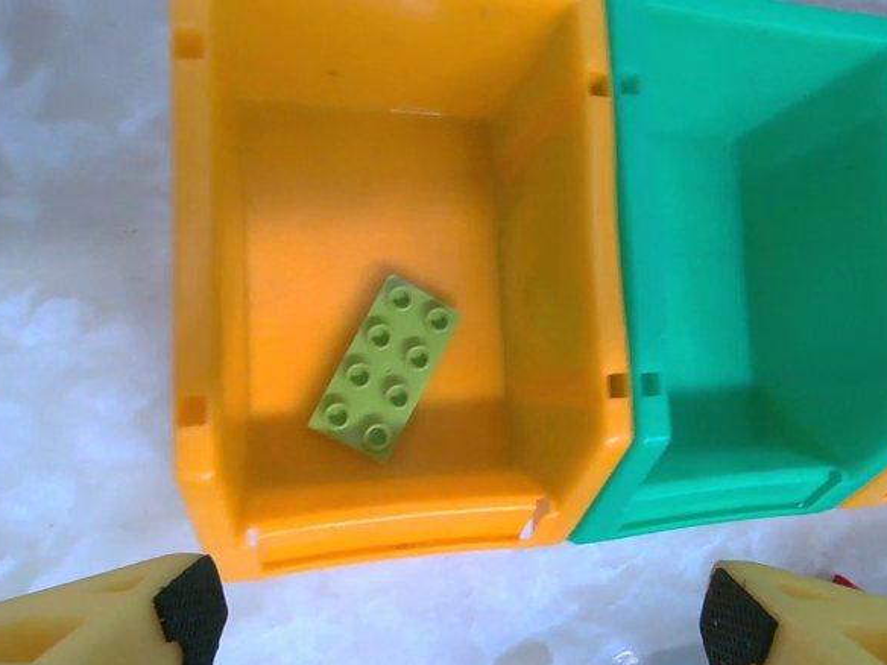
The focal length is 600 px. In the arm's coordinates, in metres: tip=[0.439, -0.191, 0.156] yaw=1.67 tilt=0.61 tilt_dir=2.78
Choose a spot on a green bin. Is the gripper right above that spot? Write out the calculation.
Green bin: at (679, 228)
Where the gripper would land: (366, 503)
Error right in the image ≈ 0.144 m
Error up in the image ≈ 0.112 m
Image right, in the arm's axes = (cos(yaw), sin(yaw)) = (cos(1.67), sin(1.67)) = (-0.099, 0.995)
Image up, in the arm's axes = (-sin(yaw), cos(yaw)) = (-0.995, -0.099)
Move = error right × image right + error up × image up = 0.144 × (-0.099, 0.995) + 0.112 × (-0.995, -0.099) = (-0.126, 0.132) m
New position = tip + move = (0.439, -0.191) + (-0.126, 0.132) = (0.313, -0.059) m
Length of the move = √((-0.126)² + 0.132²) = 0.182 m
Lined up (within 0.02 m)? 0.182 ≥ 0.02, so no
